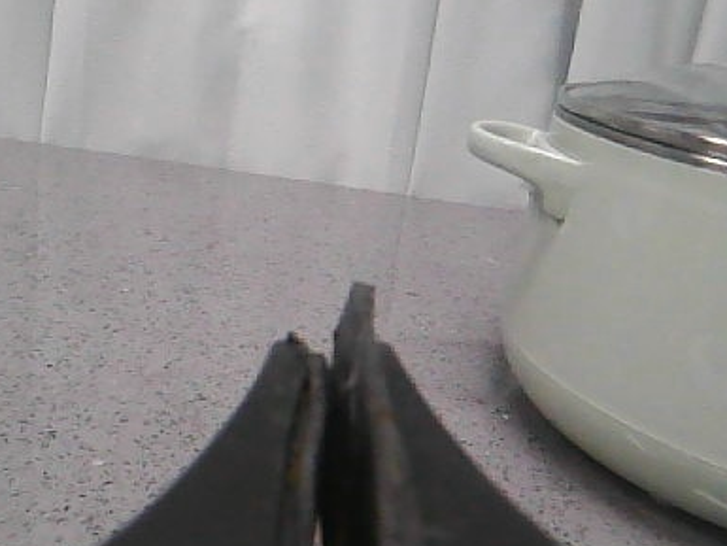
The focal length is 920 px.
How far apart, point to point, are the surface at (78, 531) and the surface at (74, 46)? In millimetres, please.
542 millimetres
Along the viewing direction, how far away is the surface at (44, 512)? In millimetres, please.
299 millimetres
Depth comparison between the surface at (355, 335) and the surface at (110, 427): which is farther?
the surface at (110, 427)
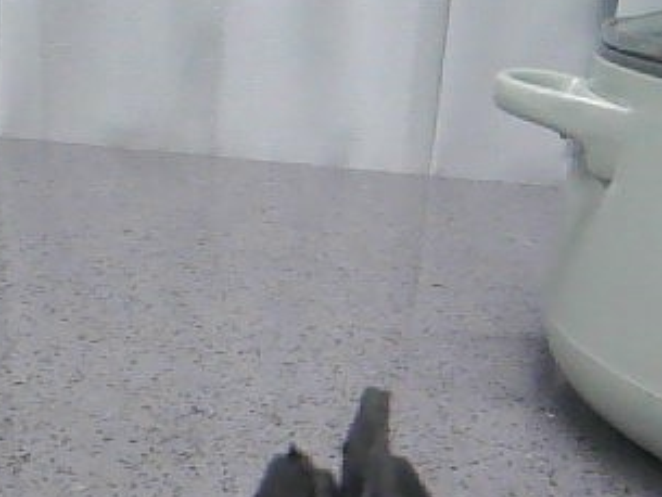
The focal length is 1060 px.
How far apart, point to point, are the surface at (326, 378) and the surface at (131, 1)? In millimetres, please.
426 millimetres
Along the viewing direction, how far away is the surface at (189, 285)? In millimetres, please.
510 millimetres
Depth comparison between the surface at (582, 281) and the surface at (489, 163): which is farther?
the surface at (489, 163)
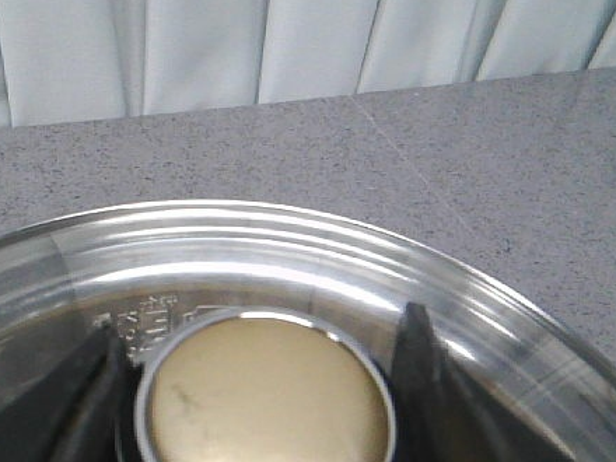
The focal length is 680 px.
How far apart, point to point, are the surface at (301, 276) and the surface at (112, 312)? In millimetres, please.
58 millimetres
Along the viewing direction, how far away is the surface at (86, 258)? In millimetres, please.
197 millimetres
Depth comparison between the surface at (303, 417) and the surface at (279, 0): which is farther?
the surface at (279, 0)
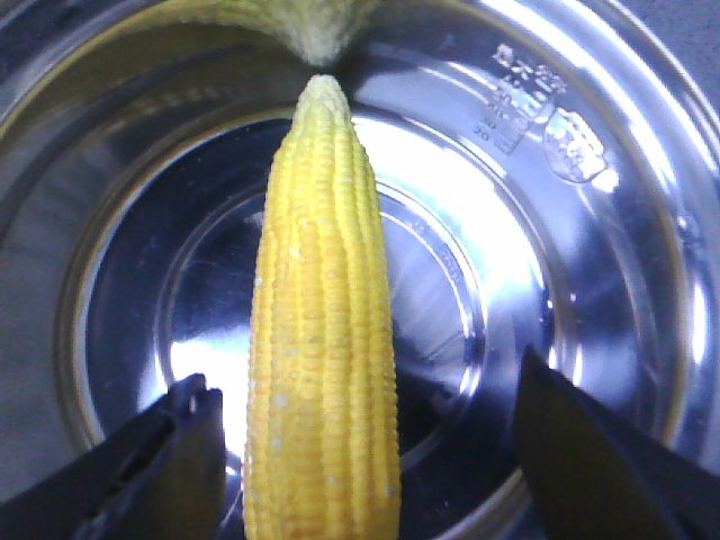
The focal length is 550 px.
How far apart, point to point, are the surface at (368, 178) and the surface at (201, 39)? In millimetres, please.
73 millimetres
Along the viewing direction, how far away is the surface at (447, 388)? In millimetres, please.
226 millimetres
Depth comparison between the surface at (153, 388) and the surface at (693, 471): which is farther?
the surface at (153, 388)
